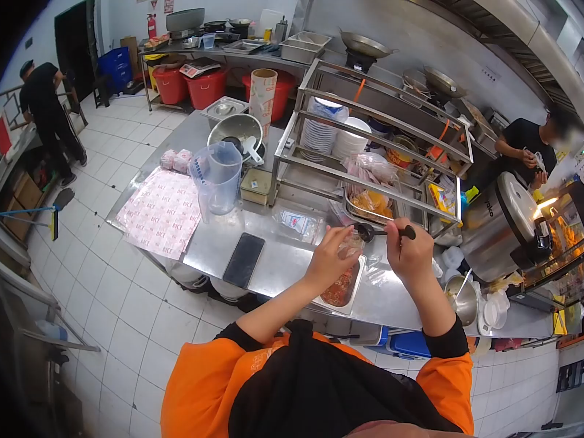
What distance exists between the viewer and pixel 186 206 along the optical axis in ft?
2.242

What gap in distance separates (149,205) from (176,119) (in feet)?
6.434

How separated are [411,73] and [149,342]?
291.7 cm

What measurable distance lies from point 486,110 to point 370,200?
2389 mm

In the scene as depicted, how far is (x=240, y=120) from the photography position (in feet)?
2.429

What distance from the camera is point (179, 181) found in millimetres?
734

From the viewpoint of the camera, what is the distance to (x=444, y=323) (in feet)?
0.917

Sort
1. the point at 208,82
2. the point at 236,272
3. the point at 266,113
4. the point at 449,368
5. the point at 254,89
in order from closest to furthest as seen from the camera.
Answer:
the point at 449,368 < the point at 236,272 < the point at 254,89 < the point at 266,113 < the point at 208,82

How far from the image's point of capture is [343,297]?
0.560 m

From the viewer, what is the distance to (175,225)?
0.645 metres

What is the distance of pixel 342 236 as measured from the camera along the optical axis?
432mm

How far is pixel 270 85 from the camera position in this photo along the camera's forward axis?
2.093 ft

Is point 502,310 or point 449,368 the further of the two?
point 502,310

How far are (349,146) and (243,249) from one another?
1.700ft

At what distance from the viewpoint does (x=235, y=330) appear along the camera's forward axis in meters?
0.380

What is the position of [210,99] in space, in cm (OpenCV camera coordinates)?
(-88.9, -124.7, 201.8)

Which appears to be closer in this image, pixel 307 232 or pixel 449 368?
pixel 449 368

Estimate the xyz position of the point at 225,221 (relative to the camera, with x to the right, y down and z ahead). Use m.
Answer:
(-0.211, 0.007, 0.687)

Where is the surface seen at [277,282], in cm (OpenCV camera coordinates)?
(-4.3, 17.8, 61.2)

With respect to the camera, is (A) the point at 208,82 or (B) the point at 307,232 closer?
(B) the point at 307,232

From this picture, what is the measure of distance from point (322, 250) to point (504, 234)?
0.738 metres

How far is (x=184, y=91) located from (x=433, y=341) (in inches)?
109.36

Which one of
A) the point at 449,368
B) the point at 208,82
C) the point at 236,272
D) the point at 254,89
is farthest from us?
the point at 208,82
